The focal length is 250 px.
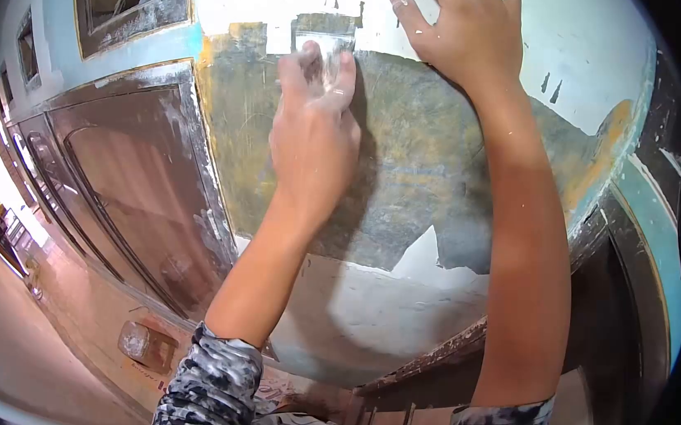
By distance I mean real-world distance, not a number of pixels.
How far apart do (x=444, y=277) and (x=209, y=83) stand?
1.553ft

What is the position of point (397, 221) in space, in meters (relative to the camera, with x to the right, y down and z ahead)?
(0.081, 0.012, 0.357)

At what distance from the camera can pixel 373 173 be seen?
1.017 ft

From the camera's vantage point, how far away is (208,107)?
11.21 inches

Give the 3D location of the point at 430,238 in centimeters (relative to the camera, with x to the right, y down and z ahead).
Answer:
(13.6, 3.8, 36.4)

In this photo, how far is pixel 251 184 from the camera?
0.37 meters

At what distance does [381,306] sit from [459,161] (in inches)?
15.00

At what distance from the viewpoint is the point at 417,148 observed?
27.3 cm

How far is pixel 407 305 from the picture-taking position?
0.52 metres

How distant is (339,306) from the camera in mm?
586

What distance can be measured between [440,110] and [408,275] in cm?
29.7

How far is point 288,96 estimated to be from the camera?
19.1cm

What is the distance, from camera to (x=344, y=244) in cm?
41.9

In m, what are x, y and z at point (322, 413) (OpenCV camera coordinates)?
(-0.071, 1.306, 1.261)

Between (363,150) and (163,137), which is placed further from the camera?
(163,137)

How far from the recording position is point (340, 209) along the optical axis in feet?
1.20

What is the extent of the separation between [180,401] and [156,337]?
6.509 feet

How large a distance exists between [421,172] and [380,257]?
0.18m

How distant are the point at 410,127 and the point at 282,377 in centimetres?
203.2
